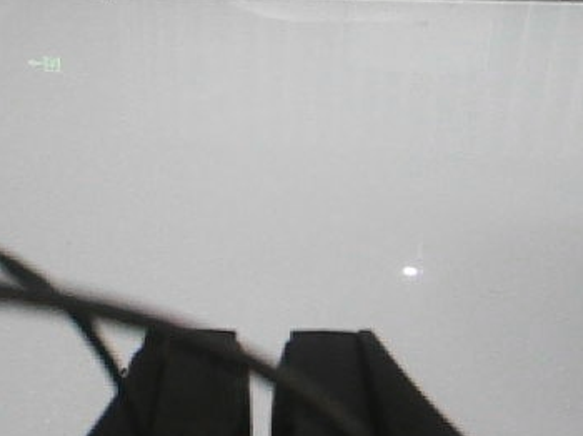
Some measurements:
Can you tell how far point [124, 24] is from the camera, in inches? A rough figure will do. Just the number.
29
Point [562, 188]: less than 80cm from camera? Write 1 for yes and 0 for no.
1
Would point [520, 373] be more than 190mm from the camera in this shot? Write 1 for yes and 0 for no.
1
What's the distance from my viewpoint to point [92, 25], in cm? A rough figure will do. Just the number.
74
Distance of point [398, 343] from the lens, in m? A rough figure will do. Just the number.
0.39
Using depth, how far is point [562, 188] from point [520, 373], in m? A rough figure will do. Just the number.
0.18
